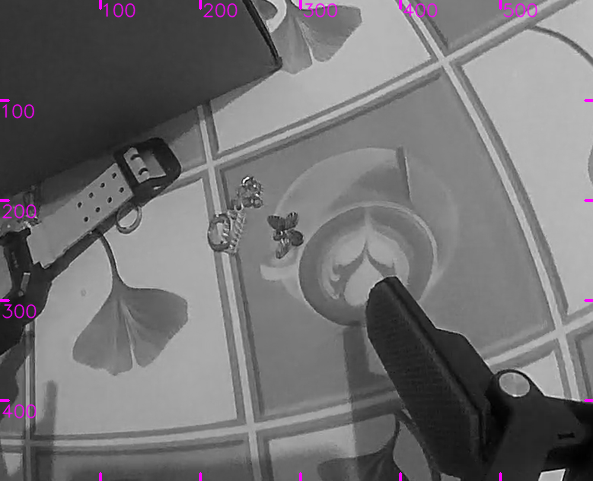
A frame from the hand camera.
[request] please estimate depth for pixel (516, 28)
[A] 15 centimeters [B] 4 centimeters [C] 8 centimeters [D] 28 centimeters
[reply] [A] 15 centimeters
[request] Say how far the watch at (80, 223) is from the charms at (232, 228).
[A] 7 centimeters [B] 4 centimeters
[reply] [A] 7 centimeters
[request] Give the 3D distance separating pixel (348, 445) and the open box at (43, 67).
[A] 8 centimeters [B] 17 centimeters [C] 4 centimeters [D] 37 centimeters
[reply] [B] 17 centimeters
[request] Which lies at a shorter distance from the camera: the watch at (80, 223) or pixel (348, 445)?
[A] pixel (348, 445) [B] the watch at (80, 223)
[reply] [A] pixel (348, 445)
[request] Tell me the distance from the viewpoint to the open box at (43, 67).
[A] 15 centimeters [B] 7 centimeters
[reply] [A] 15 centimeters
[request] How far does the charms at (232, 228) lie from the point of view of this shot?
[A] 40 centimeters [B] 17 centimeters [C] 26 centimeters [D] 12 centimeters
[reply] [B] 17 centimeters
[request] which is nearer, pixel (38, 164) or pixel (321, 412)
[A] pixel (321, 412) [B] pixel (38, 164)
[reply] [A] pixel (321, 412)
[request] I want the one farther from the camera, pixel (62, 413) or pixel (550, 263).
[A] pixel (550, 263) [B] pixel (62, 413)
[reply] [B] pixel (62, 413)
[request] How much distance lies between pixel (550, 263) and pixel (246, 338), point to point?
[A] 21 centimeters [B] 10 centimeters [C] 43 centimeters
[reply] [B] 10 centimeters
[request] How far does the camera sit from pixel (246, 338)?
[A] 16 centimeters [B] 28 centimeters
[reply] [A] 16 centimeters
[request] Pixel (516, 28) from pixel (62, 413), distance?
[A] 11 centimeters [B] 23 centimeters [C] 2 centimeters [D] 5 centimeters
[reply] [B] 23 centimeters
